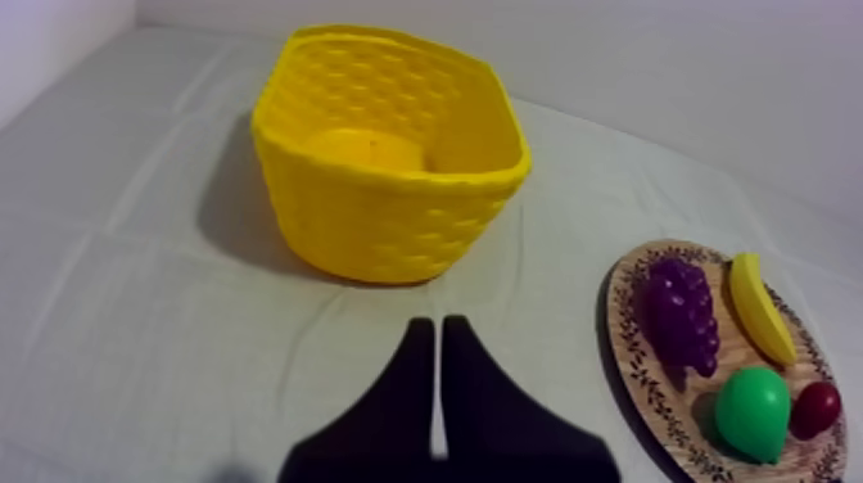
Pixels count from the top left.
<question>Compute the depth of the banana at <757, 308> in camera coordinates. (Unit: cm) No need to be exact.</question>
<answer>~44 centimetres</answer>
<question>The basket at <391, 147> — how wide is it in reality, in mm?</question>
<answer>~179 millimetres</answer>
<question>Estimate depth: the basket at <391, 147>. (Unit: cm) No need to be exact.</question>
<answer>~50 centimetres</answer>
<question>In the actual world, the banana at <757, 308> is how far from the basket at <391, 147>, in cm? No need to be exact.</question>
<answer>~42 centimetres</answer>
